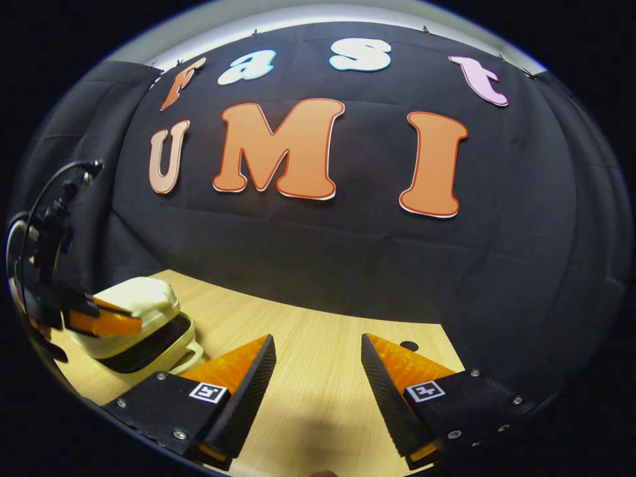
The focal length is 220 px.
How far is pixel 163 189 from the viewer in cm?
60.2

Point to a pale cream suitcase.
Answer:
(146, 294)

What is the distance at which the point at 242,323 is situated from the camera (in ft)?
1.646

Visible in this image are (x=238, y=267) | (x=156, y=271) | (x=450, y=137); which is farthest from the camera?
(x=156, y=271)

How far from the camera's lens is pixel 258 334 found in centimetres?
46.6

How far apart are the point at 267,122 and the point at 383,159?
0.318 m

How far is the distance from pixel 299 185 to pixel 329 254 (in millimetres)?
206

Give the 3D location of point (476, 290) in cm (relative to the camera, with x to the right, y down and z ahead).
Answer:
(44.8, 16.2, 46.1)

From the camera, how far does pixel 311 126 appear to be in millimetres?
453

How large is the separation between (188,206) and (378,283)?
2.089 ft

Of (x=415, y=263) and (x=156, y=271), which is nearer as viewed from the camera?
(x=415, y=263)

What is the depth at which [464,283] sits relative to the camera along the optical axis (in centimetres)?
46.7

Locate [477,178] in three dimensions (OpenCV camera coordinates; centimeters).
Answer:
(39.9, -17.3, 39.8)

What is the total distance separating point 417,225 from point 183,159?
2.424 feet

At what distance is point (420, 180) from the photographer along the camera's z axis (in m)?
0.436

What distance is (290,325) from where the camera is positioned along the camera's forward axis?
1.714 feet

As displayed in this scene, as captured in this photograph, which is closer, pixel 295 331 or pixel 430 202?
pixel 430 202

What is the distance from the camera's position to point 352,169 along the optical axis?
464 mm
